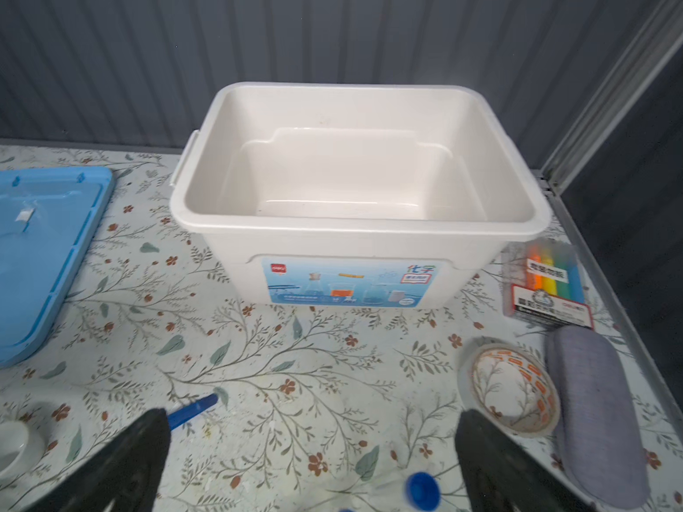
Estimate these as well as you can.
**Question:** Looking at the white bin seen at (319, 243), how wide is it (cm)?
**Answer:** 32.5 centimetres

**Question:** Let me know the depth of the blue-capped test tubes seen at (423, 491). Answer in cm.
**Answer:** 27.7 centimetres

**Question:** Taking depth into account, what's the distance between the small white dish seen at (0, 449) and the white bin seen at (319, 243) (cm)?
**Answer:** 35.3 centimetres

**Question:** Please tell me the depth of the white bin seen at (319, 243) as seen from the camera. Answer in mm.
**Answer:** 266 millimetres

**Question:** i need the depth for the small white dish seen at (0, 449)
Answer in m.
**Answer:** 0.280 metres

